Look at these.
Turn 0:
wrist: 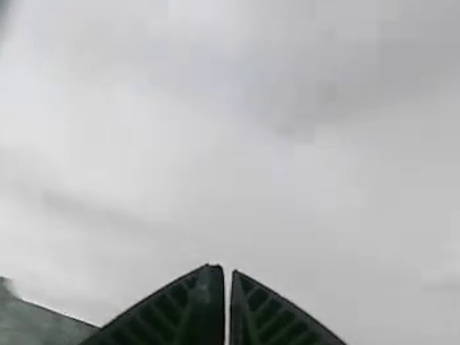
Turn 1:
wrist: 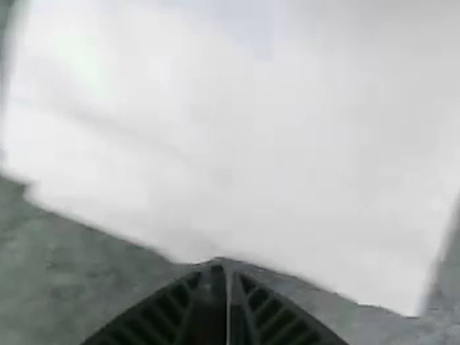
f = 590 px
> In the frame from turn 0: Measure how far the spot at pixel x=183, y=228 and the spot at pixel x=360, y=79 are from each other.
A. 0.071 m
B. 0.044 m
A
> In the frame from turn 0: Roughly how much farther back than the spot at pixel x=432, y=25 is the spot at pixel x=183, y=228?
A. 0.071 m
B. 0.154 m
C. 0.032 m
C
